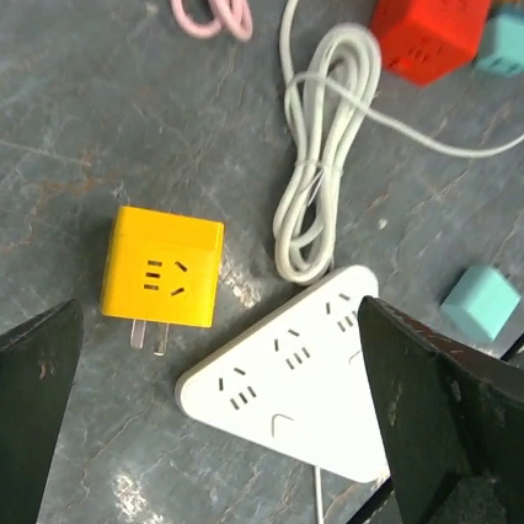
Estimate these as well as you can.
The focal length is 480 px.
Prompt: To bring the yellow plug cube at (164, 255) toward the red cube socket, should the gripper drag it leftward in the image?
Response: no

Prompt: Rejecting the object shown lower in the frame, which of the red cube socket or the yellow plug cube at (164, 255) would be chosen?
Response: the red cube socket

Prompt: If a tape measure were stretched from the red cube socket to the yellow plug cube at (164, 255), which way would it unroll in the image, left or right?
Response: left

Prompt: In OpenGL-style texture coordinates with v = 0 at the bottom of the image, which has the smaller v, the red cube socket or the yellow plug cube at (164, 255)?
Response: the yellow plug cube

